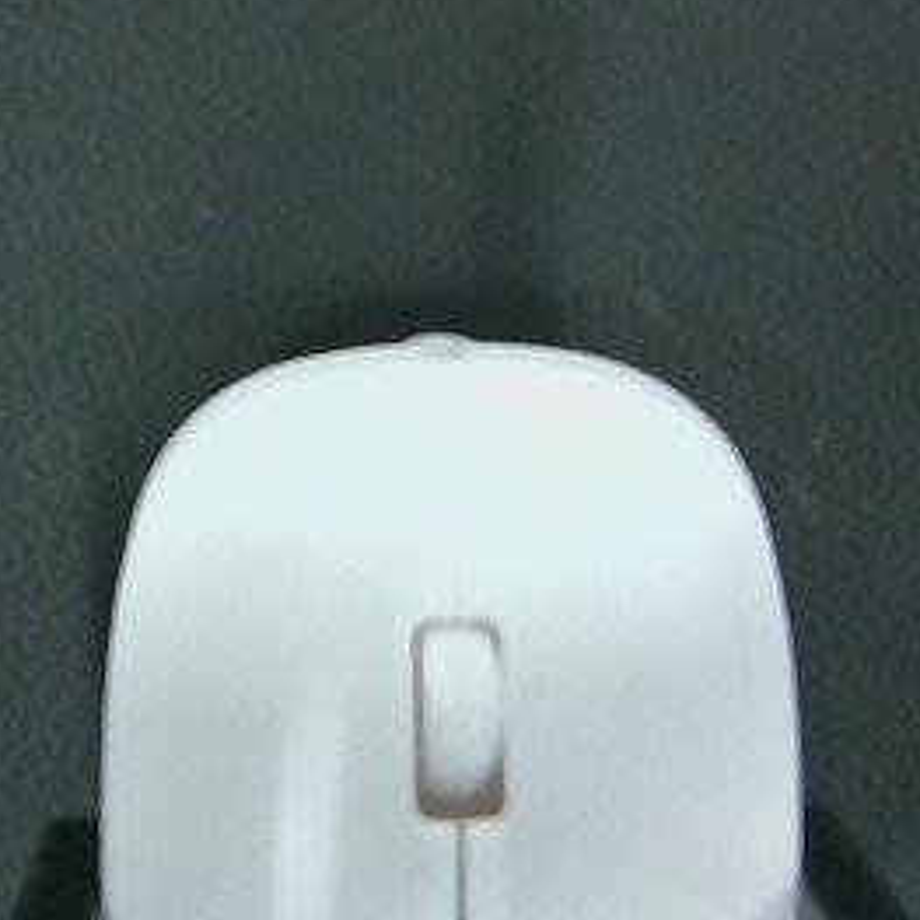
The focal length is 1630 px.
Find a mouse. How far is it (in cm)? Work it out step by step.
Position in the image: (453, 771)
Edge pixels: (103, 741), (795, 741)
Span in pixels = 795 − 103 = 692 px
Real span ≈ 5.7 cm
Depth = focal length × real span ÷ span in pixels = 1630 × 5.7 ÷ 692 = 13.4 cm
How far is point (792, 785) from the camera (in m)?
0.14
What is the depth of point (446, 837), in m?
0.13
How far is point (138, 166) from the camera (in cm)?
14.4
